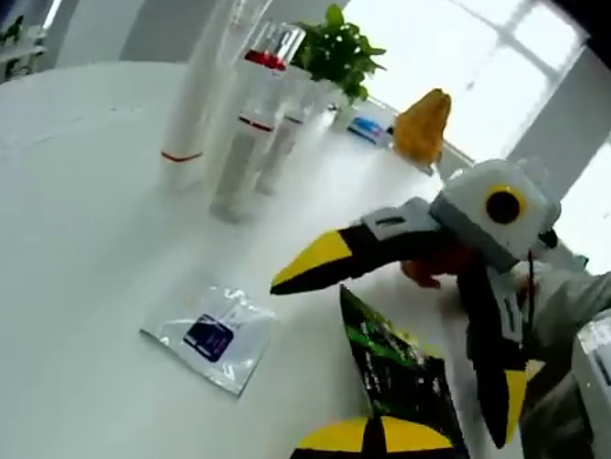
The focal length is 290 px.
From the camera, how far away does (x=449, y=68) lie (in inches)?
72.75

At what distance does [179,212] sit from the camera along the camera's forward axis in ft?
0.73

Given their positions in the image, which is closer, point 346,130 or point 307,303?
point 307,303

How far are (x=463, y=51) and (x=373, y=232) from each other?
2410mm

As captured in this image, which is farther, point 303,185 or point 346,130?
point 346,130

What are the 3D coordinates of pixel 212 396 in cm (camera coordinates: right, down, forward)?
(-4.8, 7.5, 11.7)

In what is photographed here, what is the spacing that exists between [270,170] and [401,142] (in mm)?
1027

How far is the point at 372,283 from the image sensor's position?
25.1 cm

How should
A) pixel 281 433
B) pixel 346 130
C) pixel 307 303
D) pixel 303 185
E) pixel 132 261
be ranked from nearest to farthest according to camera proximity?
pixel 281 433, pixel 132 261, pixel 307 303, pixel 303 185, pixel 346 130

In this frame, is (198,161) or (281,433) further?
(198,161)

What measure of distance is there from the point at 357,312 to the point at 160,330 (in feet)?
0.35

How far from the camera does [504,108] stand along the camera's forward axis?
70.26 inches

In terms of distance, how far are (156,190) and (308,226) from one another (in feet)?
0.49

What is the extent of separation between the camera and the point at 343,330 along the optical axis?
0.616 ft

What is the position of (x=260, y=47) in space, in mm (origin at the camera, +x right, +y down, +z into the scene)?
(-53, -179, 246)

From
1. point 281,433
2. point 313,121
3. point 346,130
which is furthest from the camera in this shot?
point 346,130

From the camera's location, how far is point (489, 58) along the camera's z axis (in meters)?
1.69

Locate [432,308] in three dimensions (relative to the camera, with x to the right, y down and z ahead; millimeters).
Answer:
(124, 75, 259)

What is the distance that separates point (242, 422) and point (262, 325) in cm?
6.2

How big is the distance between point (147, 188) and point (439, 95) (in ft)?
4.12

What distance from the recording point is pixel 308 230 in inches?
11.03

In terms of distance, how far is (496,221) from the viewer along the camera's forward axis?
16.2 centimetres

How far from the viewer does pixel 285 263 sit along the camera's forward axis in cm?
22.3
